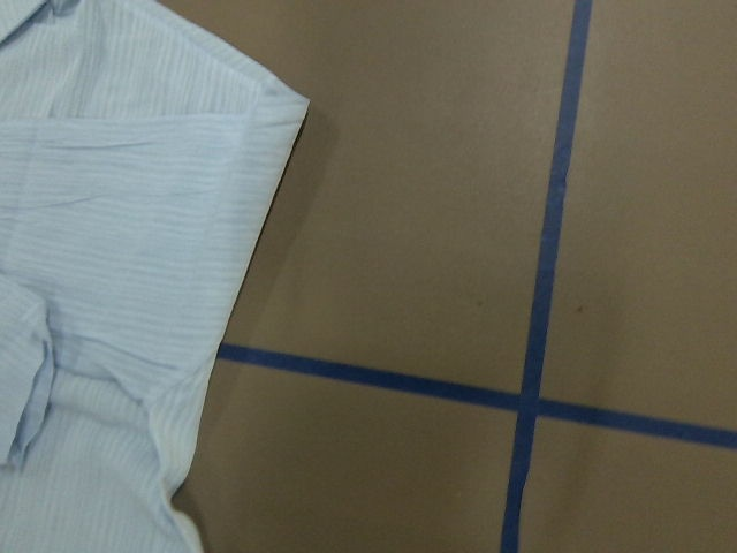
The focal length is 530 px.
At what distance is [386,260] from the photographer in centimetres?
30.8

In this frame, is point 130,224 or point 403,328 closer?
point 403,328

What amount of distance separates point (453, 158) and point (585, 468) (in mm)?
185

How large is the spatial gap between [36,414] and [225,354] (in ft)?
0.390

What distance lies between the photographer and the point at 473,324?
0.976 feet

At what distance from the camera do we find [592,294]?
0.292 m

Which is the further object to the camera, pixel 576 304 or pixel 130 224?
pixel 130 224

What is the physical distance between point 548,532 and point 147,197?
0.298 metres

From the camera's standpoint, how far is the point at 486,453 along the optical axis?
11.31 inches

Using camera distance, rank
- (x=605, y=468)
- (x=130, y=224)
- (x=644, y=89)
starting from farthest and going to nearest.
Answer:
(x=130, y=224) → (x=644, y=89) → (x=605, y=468)

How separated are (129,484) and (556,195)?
29.2 centimetres

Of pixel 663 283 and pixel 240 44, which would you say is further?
pixel 240 44

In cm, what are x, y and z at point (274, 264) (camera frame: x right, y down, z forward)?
(-5.6, -0.6, 31.5)

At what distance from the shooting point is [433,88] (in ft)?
1.046

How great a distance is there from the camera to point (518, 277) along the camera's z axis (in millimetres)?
298

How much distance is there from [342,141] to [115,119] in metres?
0.148

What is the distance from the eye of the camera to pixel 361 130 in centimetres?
32.0

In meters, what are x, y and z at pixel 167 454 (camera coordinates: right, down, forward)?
(-0.112, 0.100, 0.295)

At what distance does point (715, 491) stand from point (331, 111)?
0.971 ft

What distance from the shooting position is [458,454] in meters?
0.289

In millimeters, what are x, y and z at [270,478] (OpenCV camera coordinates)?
(-56, 114, 298)

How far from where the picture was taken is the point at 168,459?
11.60 inches

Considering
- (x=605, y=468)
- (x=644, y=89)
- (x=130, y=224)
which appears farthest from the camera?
(x=130, y=224)
